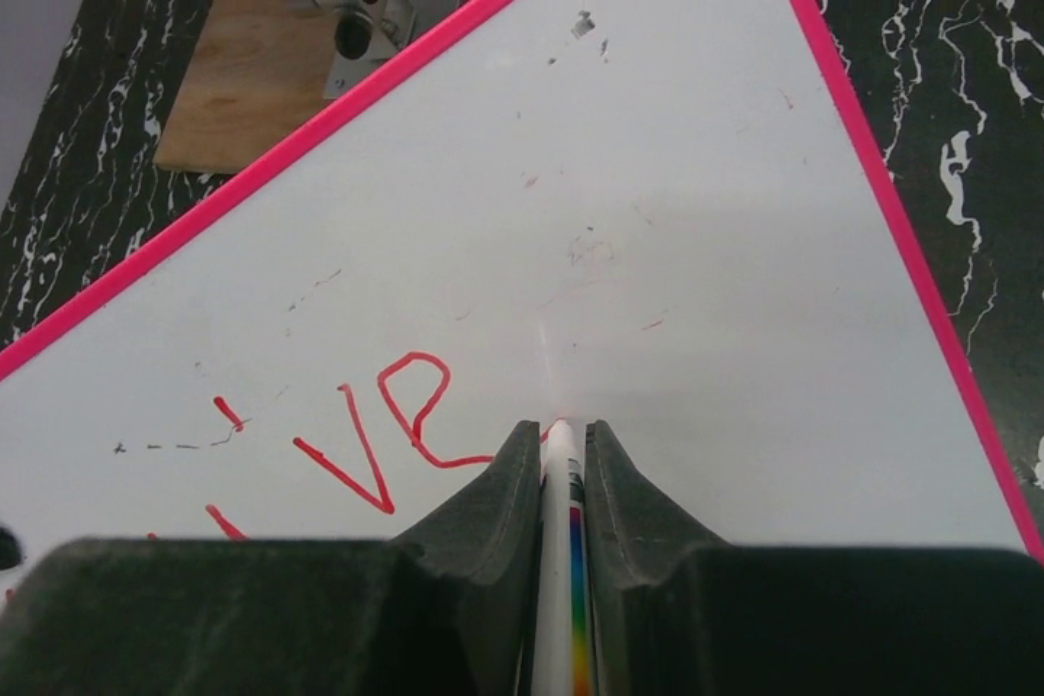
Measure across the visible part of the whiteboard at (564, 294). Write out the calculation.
Actual size ≈ 26.3 cm
Edge pixels: (9, 350), (921, 259)
Size in the image = √((921 - 9)² + (350 - 259)²) = 917 px
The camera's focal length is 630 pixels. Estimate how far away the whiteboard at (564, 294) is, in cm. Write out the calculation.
Depth = focal length × actual size / size in the image = 630 × 26.3 / 917 = 18.1 cm
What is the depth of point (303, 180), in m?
0.17
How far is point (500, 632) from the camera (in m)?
0.07
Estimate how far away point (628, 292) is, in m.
0.19
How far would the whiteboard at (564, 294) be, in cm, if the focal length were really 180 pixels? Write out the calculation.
Depth = focal length × actual size / size in the image = 180 × 26.3 / 917 = 5.2 cm
